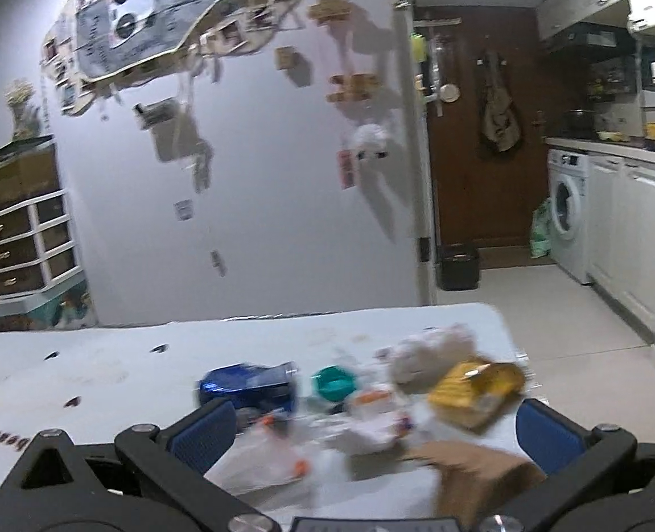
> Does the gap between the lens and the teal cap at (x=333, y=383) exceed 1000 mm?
no
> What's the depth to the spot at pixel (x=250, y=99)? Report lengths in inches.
roughly 42.8 in
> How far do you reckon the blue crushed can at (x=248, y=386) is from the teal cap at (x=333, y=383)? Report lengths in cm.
roughly 10.7 cm
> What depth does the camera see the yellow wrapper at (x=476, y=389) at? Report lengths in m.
roughly 0.376 m
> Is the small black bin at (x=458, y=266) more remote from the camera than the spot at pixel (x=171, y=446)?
yes
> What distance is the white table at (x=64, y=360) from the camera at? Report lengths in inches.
roughly 25.2 in
